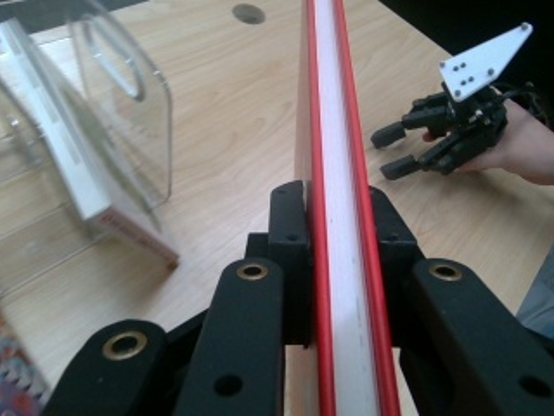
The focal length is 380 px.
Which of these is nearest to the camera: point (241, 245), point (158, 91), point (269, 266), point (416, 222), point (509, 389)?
point (509, 389)

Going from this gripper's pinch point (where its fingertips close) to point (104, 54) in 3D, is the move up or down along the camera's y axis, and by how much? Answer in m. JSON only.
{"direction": "up", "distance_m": 0.124}

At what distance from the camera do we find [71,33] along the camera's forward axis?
0.324 metres

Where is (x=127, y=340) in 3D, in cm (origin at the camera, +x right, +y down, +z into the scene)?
(-2.4, 2.2, 6.2)

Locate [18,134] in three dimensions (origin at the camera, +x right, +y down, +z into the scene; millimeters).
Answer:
(-251, -71, 369)

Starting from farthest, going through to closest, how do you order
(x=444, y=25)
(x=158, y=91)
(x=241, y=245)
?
1. (x=444, y=25)
2. (x=241, y=245)
3. (x=158, y=91)

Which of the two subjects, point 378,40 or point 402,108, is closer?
point 402,108

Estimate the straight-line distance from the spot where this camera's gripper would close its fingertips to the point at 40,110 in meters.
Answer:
0.212

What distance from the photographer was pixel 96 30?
0.986ft

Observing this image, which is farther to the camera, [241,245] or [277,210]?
[241,245]

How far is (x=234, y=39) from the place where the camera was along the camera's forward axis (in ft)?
1.700

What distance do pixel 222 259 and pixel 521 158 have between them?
0.336m

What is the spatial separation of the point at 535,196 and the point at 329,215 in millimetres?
526

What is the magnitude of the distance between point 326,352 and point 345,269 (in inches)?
0.68

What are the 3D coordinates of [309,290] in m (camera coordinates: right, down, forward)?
(0.007, 0.018, 0.082)

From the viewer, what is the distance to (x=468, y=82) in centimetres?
35.4

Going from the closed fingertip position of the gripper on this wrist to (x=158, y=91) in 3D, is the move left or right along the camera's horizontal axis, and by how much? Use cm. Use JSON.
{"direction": "left", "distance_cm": 9.5}

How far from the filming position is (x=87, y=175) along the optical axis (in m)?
0.219

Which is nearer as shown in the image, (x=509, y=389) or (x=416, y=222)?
(x=509, y=389)

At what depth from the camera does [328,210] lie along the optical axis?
84 mm

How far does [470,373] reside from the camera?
0.170 feet

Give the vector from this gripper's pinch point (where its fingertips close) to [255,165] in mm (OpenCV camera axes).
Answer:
(-36, -48, 302)

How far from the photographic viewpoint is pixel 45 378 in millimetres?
273

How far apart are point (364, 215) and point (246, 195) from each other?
312mm

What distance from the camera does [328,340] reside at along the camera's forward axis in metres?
0.069

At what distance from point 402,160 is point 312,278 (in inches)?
14.55

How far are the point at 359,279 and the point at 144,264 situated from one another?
0.947 feet
